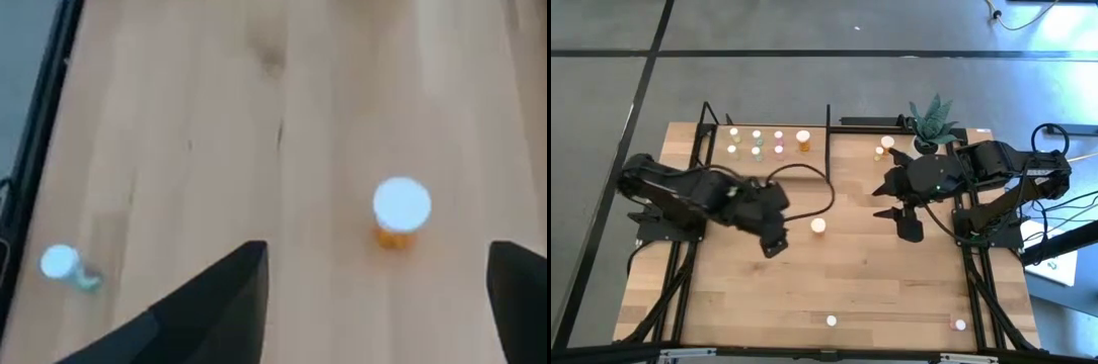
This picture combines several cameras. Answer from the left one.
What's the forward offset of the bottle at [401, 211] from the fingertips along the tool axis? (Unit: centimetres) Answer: 28.3 centimetres
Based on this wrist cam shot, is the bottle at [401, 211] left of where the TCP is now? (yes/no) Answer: No
